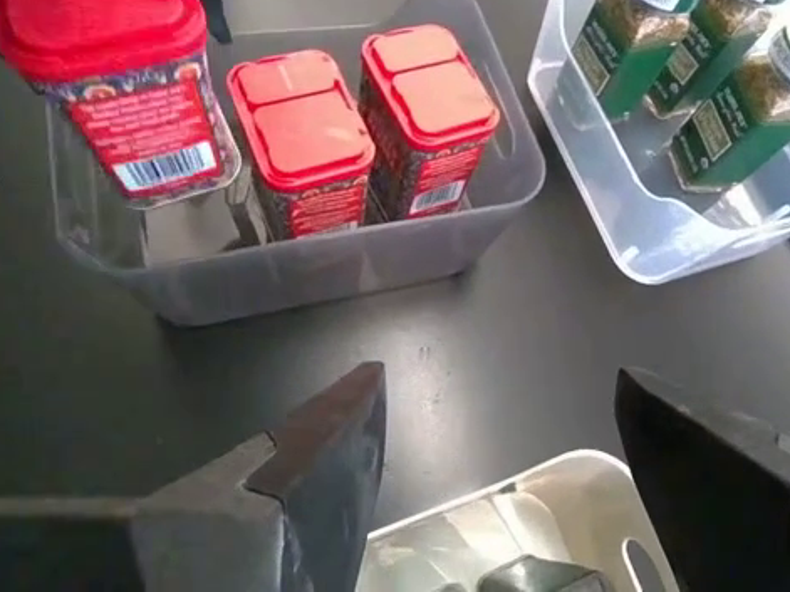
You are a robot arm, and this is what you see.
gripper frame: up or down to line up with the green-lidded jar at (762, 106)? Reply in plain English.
To aim directly at the green-lidded jar at (762, 106), the end effector must shift, in its own frame, up.
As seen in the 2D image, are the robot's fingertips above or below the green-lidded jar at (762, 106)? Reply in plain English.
In the 2D image, the robot's fingertips are below the green-lidded jar at (762, 106).
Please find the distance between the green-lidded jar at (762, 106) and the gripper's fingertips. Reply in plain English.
The separation between the fingertips and the green-lidded jar at (762, 106) measures 28.4 cm.
